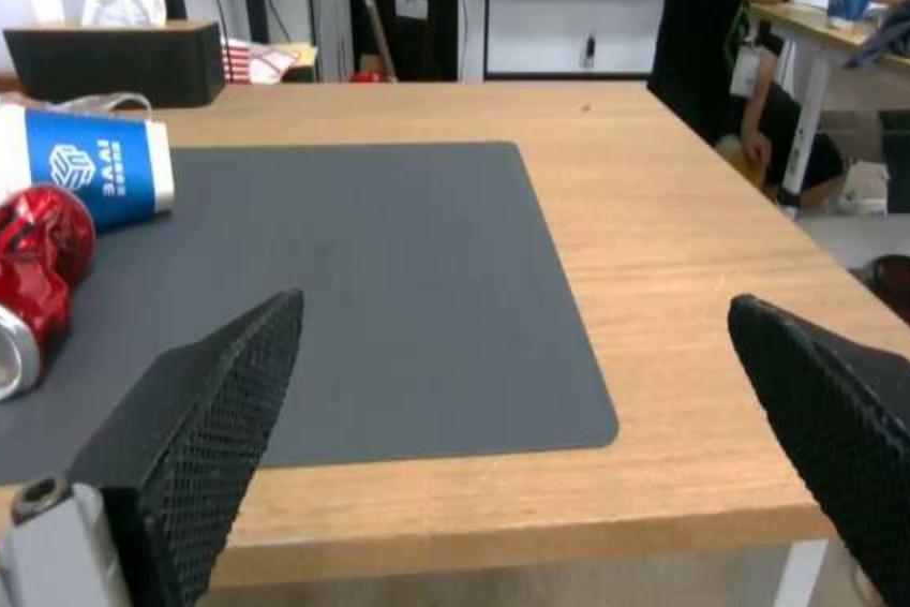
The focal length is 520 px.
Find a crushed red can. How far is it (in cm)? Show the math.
Position in the image: (24, 258)
Edges: (24, 190), (24, 389)
Size in the image = 389 − 190 = 199 px
Actual size ≈ 12.6 cm
Distance from the camera = focal length × actual size / size in the image = 520 × 12.6 / 199 = 32.9 cm
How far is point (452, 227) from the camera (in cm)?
44.4
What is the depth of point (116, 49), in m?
0.651
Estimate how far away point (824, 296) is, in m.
0.366
